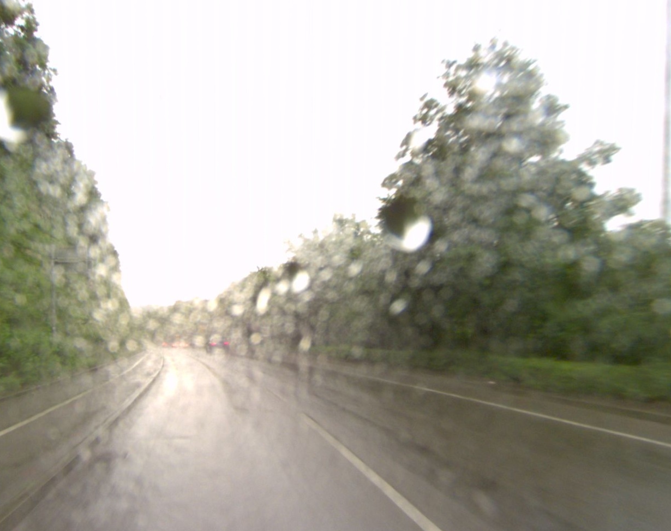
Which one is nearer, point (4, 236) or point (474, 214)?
point (474, 214)

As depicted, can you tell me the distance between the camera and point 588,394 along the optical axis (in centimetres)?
973

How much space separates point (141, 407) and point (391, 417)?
552cm

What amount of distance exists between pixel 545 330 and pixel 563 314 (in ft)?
3.68

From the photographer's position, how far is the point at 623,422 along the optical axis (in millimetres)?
8447

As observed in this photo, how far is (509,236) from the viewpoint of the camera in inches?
496

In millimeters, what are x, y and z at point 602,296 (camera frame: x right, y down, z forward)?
(5741, 822, 12905)

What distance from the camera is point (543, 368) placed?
1104 centimetres

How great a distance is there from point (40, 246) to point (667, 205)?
21.7 metres

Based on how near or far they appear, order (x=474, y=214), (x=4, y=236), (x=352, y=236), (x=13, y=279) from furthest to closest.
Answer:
(x=352, y=236)
(x=4, y=236)
(x=13, y=279)
(x=474, y=214)

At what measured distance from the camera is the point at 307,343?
30.3 m

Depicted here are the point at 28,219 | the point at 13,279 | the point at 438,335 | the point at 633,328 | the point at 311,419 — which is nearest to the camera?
the point at 311,419

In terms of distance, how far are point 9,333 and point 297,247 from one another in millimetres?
22669

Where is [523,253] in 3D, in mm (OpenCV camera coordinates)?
(3913, -159, 12389)

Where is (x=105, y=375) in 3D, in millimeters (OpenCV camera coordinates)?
(-8908, 4111, 17361)

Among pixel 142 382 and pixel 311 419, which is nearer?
pixel 311 419

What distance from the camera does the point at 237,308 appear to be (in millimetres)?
50424

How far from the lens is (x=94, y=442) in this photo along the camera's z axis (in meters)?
6.41

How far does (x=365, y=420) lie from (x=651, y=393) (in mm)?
4563

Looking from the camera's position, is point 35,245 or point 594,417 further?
point 35,245

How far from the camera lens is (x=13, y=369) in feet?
36.7

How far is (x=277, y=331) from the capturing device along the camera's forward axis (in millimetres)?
37571

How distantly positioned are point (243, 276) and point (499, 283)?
133 ft
